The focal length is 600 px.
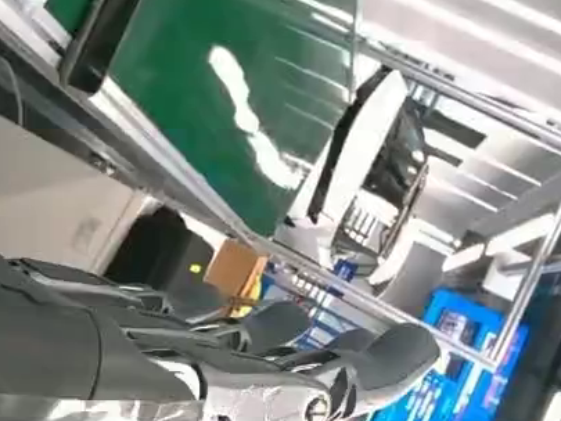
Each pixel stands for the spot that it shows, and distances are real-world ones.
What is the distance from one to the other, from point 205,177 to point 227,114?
15.9 cm

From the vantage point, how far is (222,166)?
54.55 inches

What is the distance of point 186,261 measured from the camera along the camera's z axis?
1.125 metres

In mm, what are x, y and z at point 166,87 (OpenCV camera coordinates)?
(-178, -194, 937)

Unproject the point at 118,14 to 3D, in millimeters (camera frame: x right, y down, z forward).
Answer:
(-192, -233, 700)

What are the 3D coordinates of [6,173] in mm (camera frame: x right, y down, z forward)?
(-470, -64, 1030)

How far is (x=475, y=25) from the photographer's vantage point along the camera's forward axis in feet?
11.862

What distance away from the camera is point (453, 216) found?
6.402 meters

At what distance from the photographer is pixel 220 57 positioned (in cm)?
106.3

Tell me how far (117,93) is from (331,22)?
3.055ft

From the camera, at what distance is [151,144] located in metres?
0.970

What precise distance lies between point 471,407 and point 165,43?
161.99 inches

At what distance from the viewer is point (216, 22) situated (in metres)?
0.973

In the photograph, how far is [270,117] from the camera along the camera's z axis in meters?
1.521

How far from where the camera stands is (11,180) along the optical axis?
1027mm
